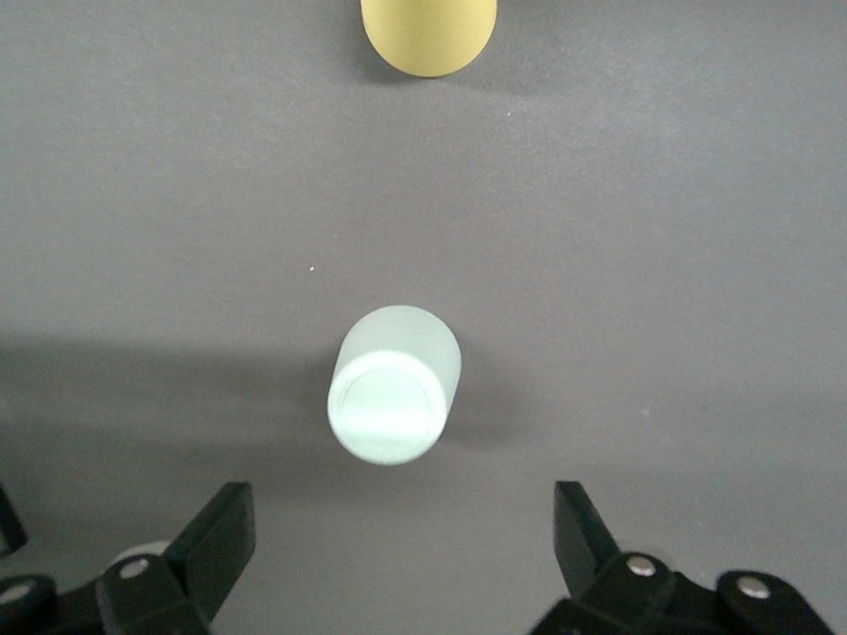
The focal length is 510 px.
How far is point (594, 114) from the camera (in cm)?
29.6
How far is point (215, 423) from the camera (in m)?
0.329
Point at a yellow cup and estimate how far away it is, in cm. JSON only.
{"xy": [428, 39], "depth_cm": 25.2}
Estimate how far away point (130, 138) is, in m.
0.302
